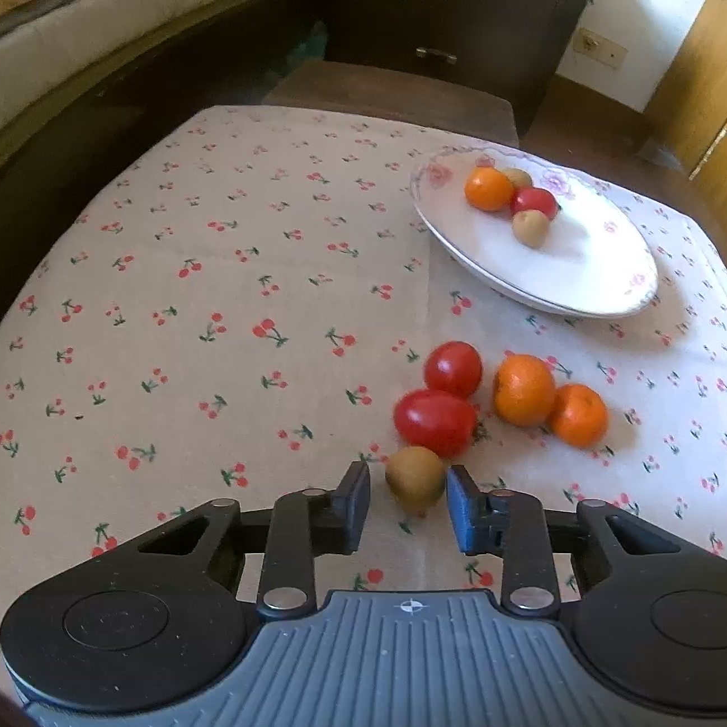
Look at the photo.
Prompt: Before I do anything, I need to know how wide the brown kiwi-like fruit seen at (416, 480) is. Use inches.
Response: 0.9 in.

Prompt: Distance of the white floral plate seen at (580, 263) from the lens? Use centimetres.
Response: 28.2 cm.

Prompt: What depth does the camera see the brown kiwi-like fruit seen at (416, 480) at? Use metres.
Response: 0.149 m.

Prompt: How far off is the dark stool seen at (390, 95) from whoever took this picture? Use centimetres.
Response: 38.9 cm.

